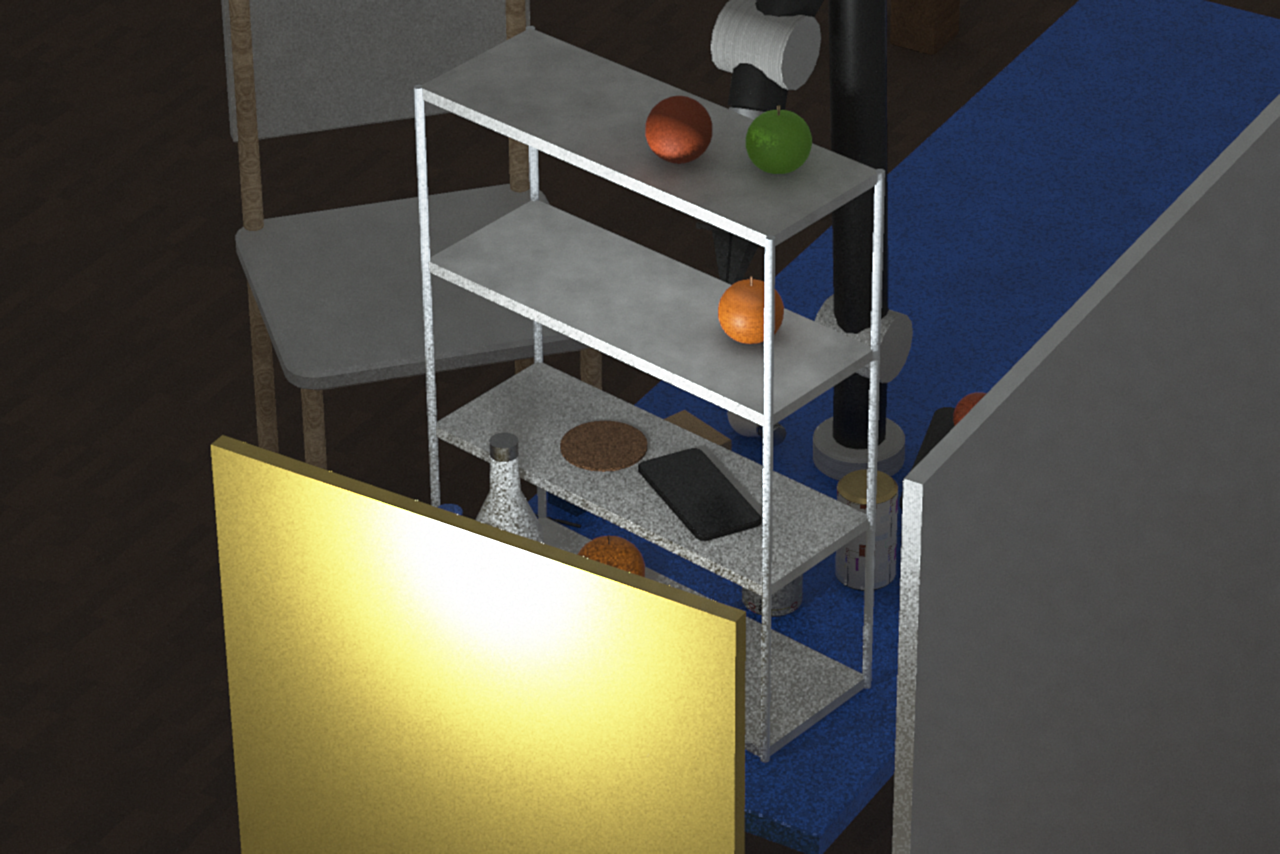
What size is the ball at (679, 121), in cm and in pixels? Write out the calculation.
Physical size ≈ 6.5 cm
Opposite edges: (679, 96), (679, 163)
Apparent size = 163 − 96 = 67 px
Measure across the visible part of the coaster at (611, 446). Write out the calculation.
Physical size ≈ 9.2 cm
Opposite edges: (560, 446), (647, 446)
Apparent size = 647 − 560 = 87 px
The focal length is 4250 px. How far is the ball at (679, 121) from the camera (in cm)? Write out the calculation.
Depth = focal length × physical size / apparent size = 4250 × 6.5 / 67 = 412.3 cm
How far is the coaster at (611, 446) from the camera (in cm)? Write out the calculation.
Depth = focal length × physical size / apparent size = 4250 × 9.2 / 87 = 449.4 cm
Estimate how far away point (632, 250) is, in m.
4.46
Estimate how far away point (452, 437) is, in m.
4.54
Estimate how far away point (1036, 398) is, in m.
4.19
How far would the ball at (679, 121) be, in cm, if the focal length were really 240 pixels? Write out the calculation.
Depth = focal length × physical size / apparent size = 240 × 6.5 / 67 = 23.3 cm
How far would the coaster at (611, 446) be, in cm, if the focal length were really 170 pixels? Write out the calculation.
Depth = focal length × physical size / apparent size = 170 × 9.2 / 87 = 18.0 cm
